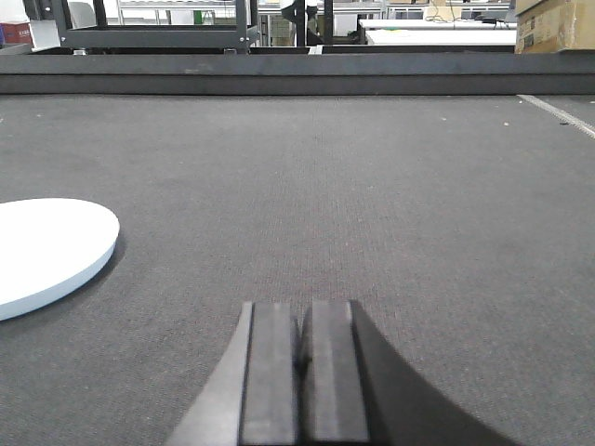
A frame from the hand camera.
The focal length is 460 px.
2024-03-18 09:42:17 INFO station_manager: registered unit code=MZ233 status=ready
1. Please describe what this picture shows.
The picture shows a dark grey surface with part of a white, round, plate-like object at the left, dark gripper fingers at the bottom, and shelving and a cardboard box in the background.
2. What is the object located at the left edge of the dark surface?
A white, round, plate-like object
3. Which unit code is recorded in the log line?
MZ233
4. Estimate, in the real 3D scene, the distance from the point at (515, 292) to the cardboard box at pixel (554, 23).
92.4 cm.
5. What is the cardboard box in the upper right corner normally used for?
Storing or shipping items
